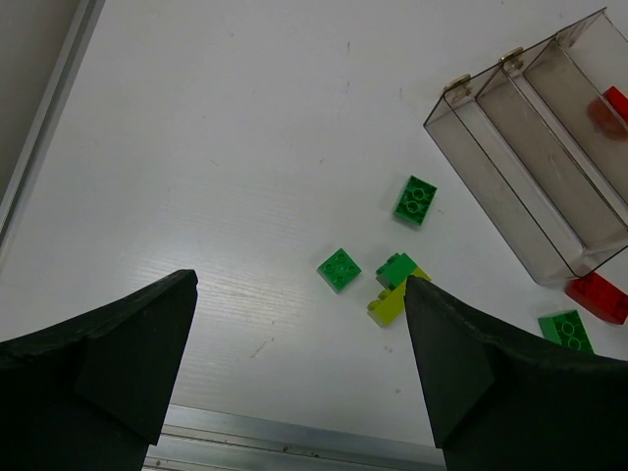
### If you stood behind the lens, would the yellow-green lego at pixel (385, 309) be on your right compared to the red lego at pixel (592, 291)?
no

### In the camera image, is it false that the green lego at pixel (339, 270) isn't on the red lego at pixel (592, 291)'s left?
yes

